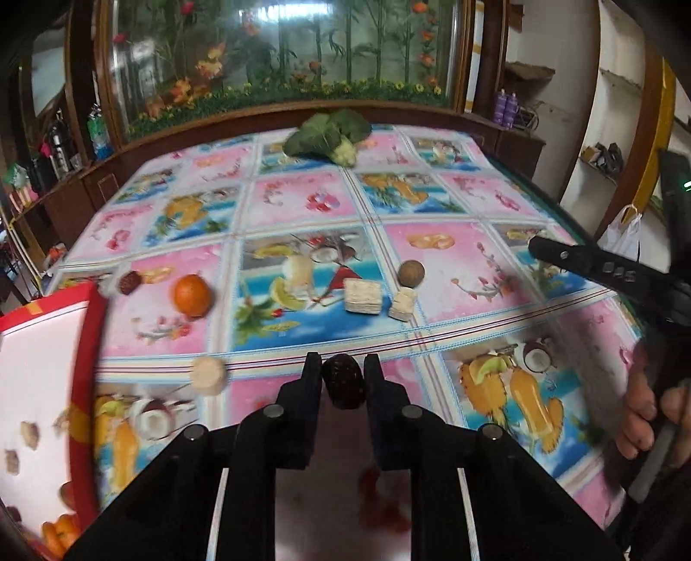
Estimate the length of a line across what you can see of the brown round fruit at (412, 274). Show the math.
Actual size ≈ 2.3 cm
Opposite edges: (397, 271), (424, 277)
Size in the image = √((424 - 397)² + (277 - 271)²) = 28 px
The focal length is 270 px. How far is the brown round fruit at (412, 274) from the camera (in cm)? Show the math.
Distance = focal length × actual size / size in the image = 270 × 2.3 / 28 = 22.2 cm
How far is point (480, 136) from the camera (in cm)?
113.3
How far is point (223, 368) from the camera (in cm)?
15.5
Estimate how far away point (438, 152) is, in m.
0.460
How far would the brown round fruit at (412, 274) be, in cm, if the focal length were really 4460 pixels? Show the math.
Distance = focal length × actual size / size in the image = 4460 × 2.3 / 28 = 366.4 cm
